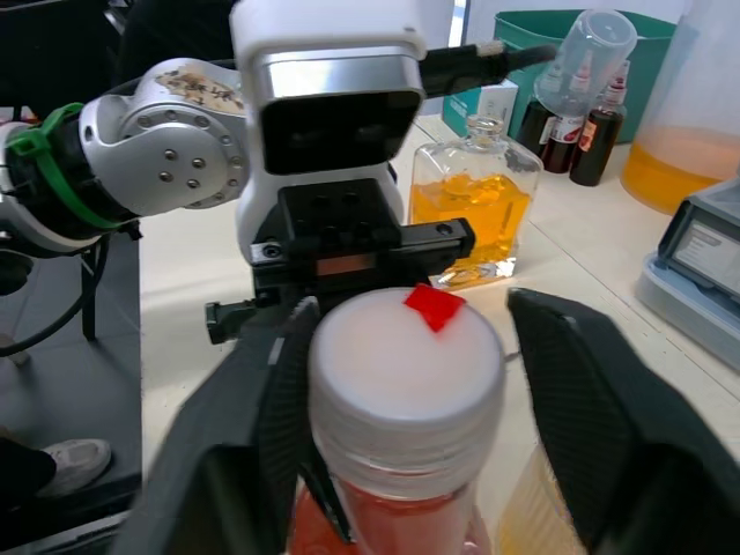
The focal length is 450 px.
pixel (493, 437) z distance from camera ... 9 centimetres
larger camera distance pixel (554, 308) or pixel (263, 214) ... pixel (263, 214)
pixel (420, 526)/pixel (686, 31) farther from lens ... pixel (686, 31)
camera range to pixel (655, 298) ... 38 centimetres
